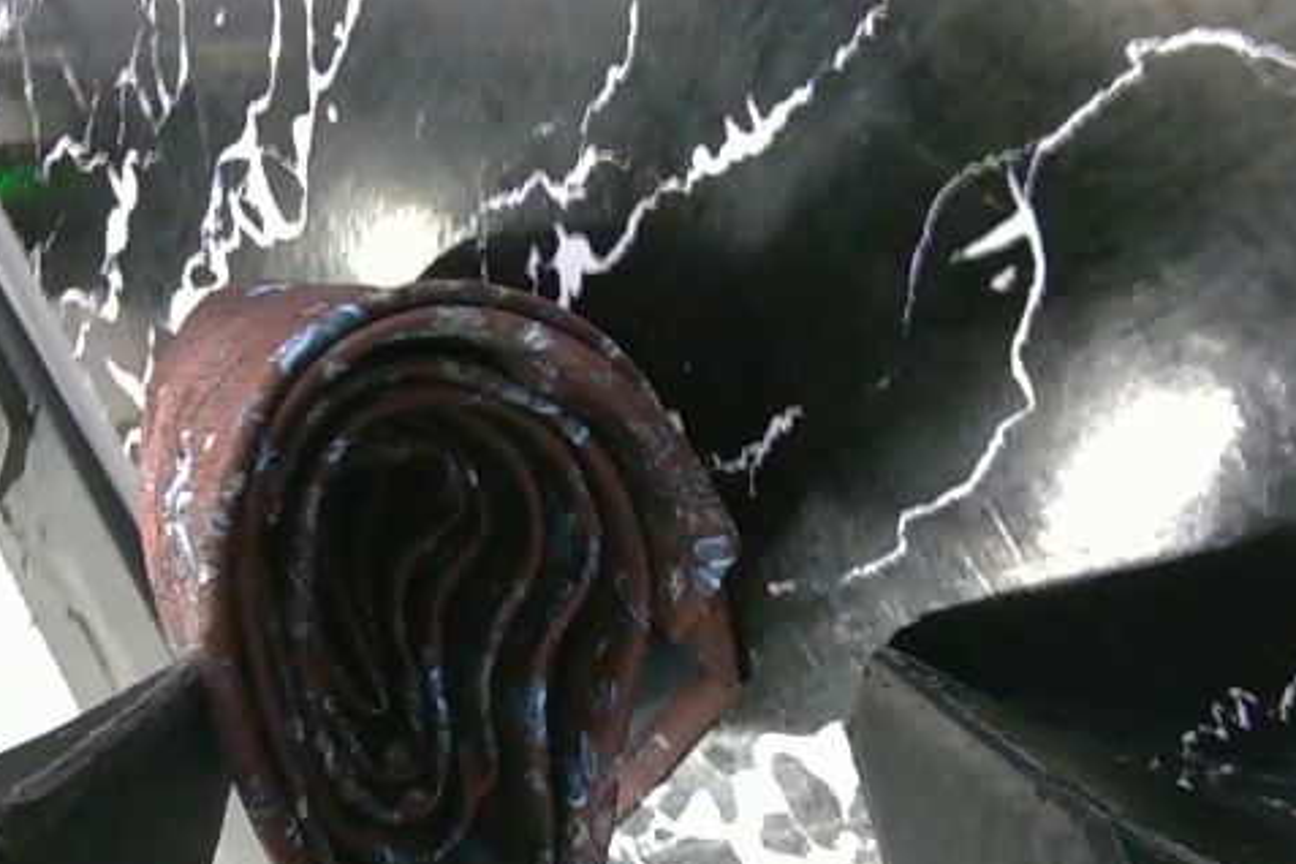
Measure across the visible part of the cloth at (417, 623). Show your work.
Physical span ≈ 6.9 cm
Endpoints: (219, 715), (713, 488)
Span in the image = √((713 − 219)² + (715 − 488)²) = 544 px
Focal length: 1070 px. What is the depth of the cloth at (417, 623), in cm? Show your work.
Depth = focal length × physical span ÷ span in the image = 1070 × 6.9 ÷ 544 = 13.6 cm
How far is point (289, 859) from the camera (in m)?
0.13
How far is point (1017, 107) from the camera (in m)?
0.11
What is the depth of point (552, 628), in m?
0.15
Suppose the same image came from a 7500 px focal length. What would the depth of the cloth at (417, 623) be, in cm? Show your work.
Depth = focal length × physical span ÷ span in the image = 7500 × 6.9 ÷ 544 = 95.1 cm
